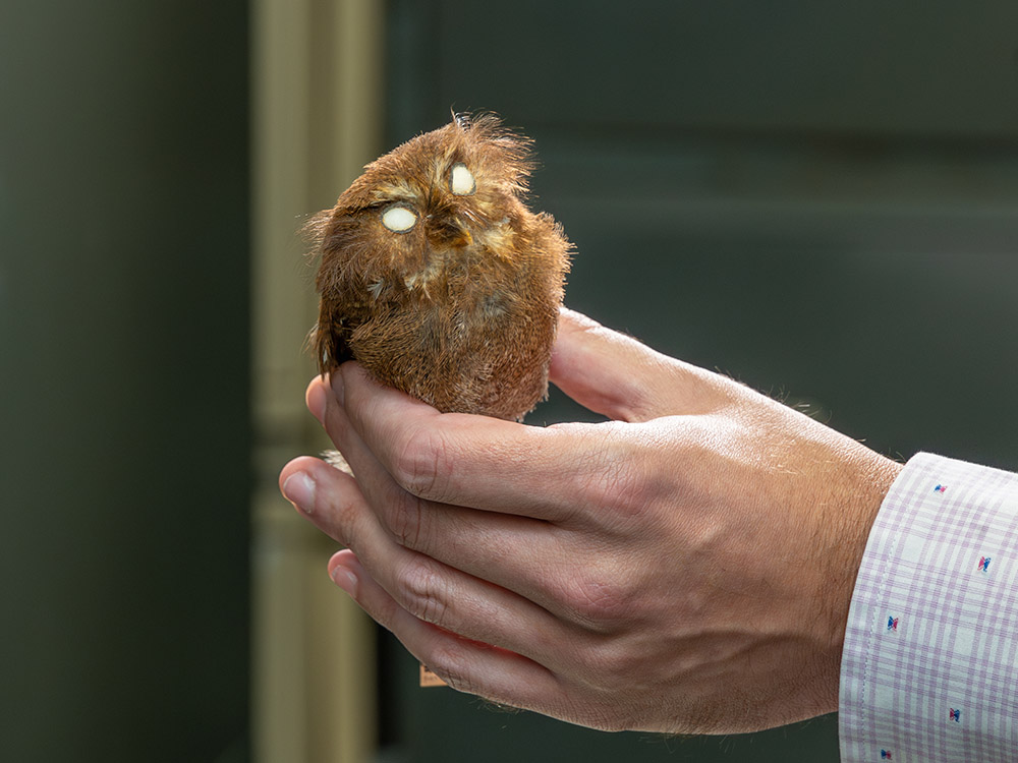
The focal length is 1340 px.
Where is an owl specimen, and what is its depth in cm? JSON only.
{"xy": [442, 273], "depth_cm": 39.6}
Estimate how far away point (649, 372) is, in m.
0.470
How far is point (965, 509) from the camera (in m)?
0.433
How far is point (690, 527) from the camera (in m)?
0.422
